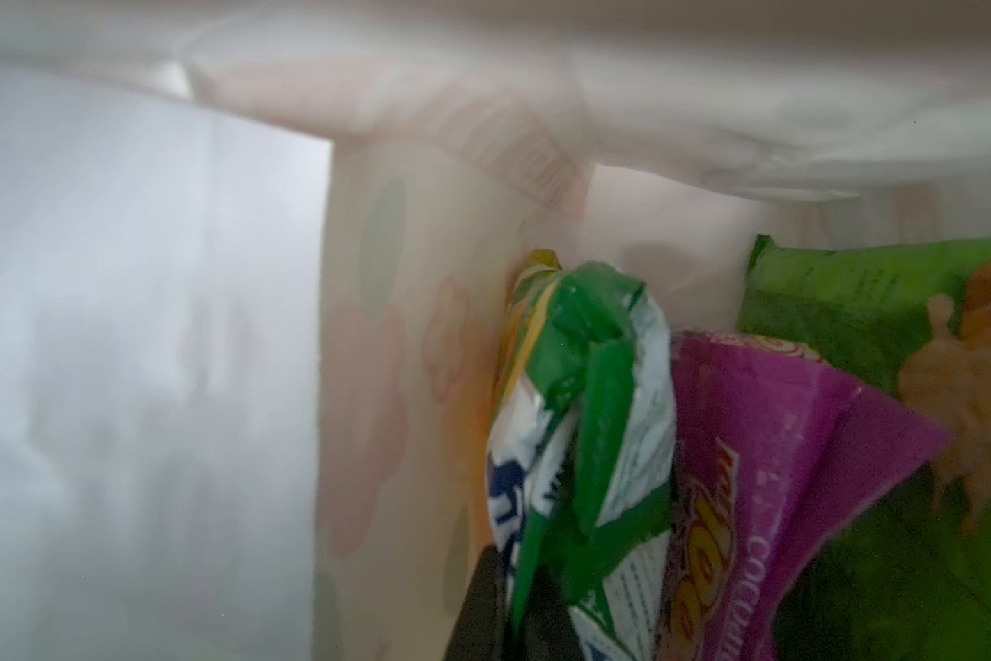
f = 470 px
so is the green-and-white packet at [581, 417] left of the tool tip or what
no
